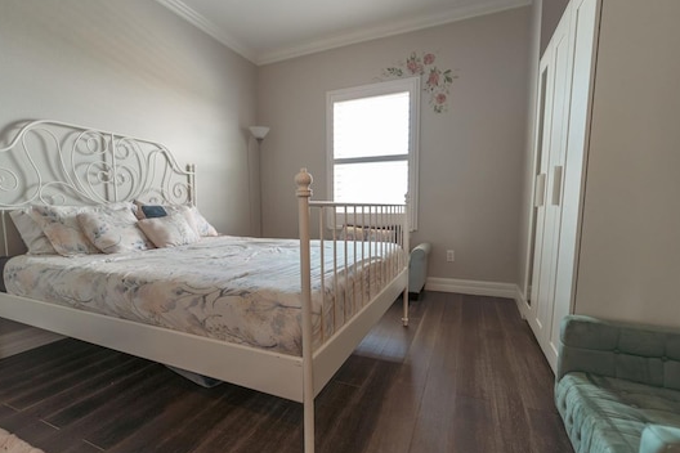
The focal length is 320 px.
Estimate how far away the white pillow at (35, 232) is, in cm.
190.3
